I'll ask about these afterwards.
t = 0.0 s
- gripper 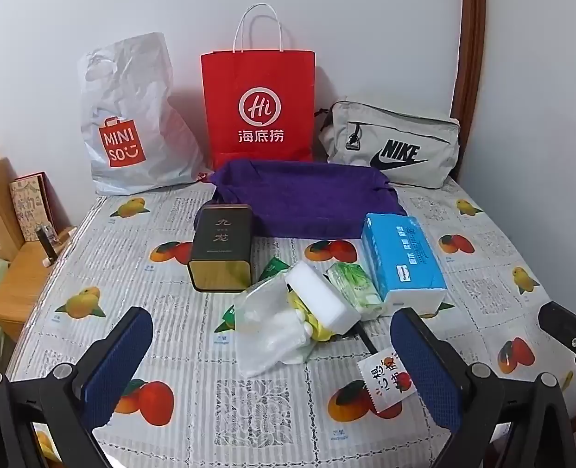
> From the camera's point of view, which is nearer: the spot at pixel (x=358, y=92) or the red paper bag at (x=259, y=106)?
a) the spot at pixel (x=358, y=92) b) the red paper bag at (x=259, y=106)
b)
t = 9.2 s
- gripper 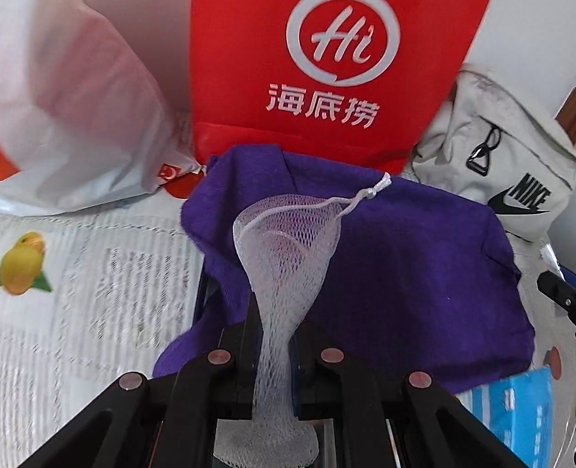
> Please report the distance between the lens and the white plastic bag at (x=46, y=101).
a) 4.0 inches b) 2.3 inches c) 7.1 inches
a)
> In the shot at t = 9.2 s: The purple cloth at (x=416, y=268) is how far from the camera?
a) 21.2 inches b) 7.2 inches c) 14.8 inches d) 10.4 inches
d)
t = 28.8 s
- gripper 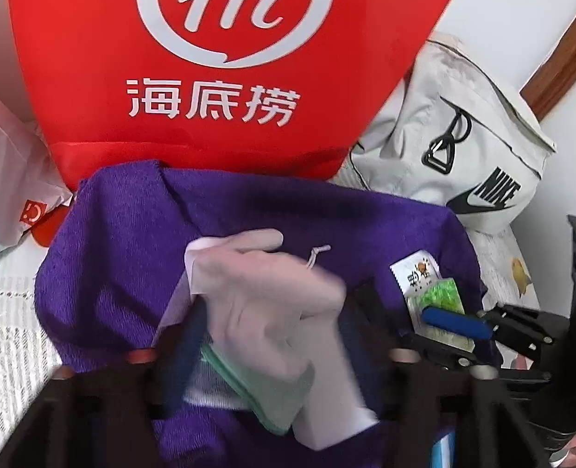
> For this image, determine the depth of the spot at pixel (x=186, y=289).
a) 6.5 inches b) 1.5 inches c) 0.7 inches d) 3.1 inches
a)
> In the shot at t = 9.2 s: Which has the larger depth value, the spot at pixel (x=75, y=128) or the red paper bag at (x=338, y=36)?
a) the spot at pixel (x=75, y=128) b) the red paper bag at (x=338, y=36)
b)
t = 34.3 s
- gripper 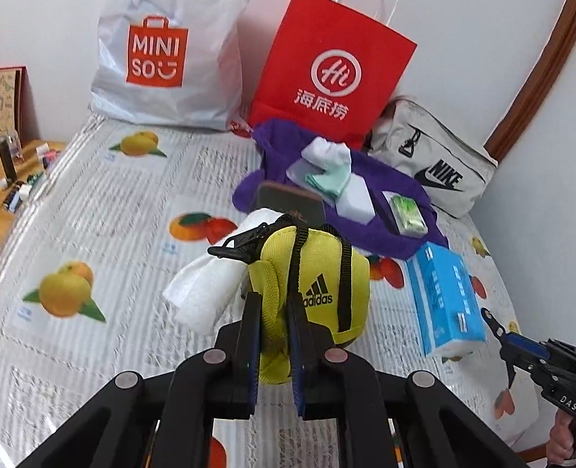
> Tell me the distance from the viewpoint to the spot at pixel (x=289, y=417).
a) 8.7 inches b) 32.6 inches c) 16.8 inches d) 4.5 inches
a)
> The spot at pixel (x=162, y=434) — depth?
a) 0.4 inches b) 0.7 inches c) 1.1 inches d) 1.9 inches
d)
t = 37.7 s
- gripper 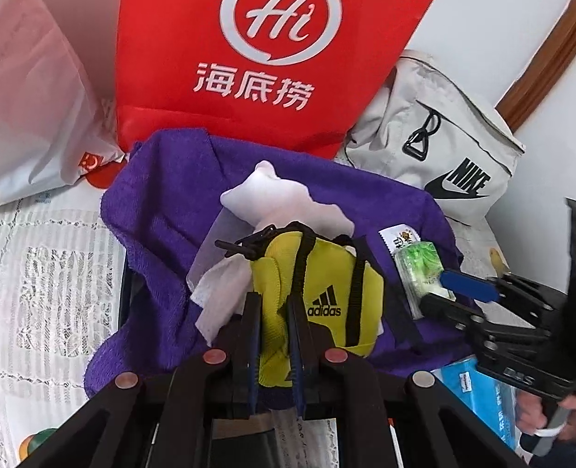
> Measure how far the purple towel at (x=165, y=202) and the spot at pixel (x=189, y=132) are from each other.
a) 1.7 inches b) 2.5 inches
b)
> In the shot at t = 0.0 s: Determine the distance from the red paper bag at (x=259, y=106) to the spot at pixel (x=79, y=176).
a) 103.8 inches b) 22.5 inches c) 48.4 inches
b)
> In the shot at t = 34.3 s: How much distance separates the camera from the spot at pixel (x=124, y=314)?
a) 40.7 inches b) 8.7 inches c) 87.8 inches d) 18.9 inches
b)
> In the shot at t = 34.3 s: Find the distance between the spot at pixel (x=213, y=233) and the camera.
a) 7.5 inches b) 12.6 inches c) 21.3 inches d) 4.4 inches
b)
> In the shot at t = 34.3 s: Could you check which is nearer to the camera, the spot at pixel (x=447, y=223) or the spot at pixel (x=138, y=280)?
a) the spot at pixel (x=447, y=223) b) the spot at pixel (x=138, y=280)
b)
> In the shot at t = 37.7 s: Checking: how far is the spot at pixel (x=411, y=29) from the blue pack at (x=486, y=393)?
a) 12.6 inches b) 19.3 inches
a)
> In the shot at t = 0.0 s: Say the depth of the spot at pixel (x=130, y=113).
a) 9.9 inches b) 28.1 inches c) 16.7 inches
c)
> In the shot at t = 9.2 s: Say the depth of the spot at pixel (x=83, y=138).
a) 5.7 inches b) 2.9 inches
a)
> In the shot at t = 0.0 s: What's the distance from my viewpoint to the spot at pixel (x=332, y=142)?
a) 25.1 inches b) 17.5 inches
a)
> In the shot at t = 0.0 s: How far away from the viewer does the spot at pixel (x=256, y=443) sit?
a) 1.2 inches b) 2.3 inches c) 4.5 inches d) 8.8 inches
d)
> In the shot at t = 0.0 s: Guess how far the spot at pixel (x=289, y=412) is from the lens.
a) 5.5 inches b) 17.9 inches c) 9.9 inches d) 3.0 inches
c)
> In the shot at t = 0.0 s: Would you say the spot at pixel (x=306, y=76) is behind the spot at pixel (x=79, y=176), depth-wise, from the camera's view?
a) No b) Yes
a)
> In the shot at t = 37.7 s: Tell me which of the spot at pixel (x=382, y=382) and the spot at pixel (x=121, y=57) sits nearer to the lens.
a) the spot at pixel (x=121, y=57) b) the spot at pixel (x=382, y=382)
b)
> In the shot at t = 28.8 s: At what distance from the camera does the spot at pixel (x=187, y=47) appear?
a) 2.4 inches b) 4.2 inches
b)
